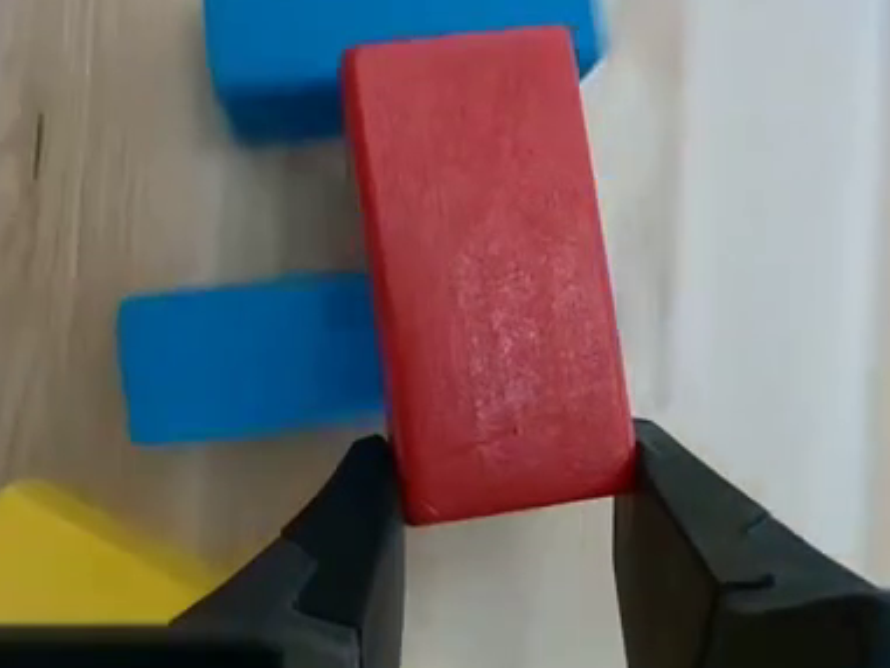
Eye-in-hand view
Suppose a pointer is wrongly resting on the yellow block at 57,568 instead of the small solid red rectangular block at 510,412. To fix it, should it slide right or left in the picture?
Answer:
right
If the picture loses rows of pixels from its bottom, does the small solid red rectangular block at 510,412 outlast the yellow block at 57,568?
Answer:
yes
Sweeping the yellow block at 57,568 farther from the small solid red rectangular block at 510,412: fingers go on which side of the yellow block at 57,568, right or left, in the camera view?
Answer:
right
